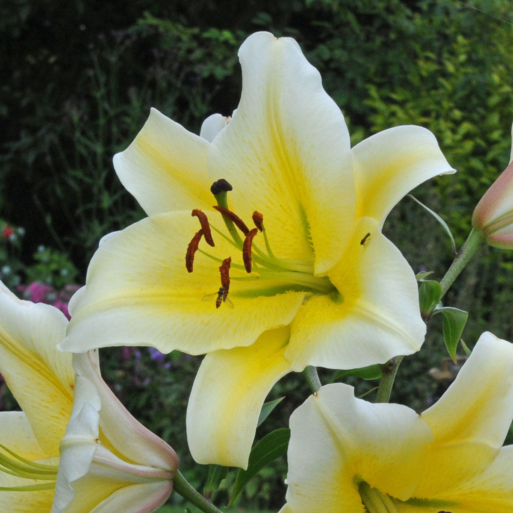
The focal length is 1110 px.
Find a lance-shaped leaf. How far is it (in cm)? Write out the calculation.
Pixel: (261, 457)
Edge pixels: (230, 505), (287, 428)
Size in the image = √((287 − 230)² + (505 − 428)²) = 96 px
Actual size ≈ 5.4 cm
Distance = focal length × actual size ÷ size in the image = 1110 × 5.4 ÷ 96 = 62.4 cm
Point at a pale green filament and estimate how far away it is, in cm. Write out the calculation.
Pixel: (277, 267)
Edge pixels: (198, 249), (334, 289)
Size in the image = √((334 − 198)² + (289 − 249)²) = 142 px
Actual size ≈ 7.6 cm
Distance = focal length × actual size ÷ size in the image = 1110 × 7.6 ÷ 142 = 59.4 cm
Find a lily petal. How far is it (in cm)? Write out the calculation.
Pixel: (288, 151)
Edge pixels: (259, 32), (317, 272)
Size in the image = √((317 − 259)² + (272 − 32)²) = 247 px
Actual size ≈ 12.8 cm
Distance = focal length × actual size ÷ size in the image = 1110 × 12.8 ÷ 247 = 57.5 cm
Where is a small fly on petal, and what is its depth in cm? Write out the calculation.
Pixel: (219, 298)
Edge pixels: (203, 295), (233, 303)
Size in the image = √((233 − 203)² + (303 − 295)²) = 31 px
Actual size ≈ 1.6 cm
Distance = focal length × actual size ÷ size in the image = 1110 × 1.6 ÷ 31 = 57.3 cm
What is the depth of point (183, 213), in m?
0.59
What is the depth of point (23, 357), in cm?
57.6
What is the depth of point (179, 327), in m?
0.57
